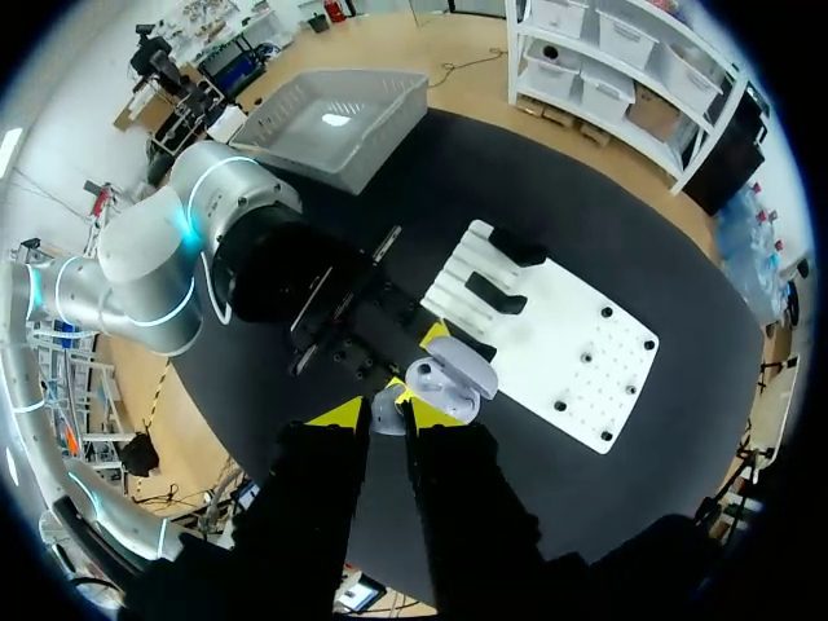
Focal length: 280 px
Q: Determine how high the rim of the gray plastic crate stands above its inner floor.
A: approximately 7.9 cm
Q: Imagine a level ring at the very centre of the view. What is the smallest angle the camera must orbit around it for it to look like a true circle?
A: approximately 16°
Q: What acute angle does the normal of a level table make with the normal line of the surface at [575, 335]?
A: approximately 1°
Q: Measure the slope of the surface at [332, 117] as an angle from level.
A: approximately 1°
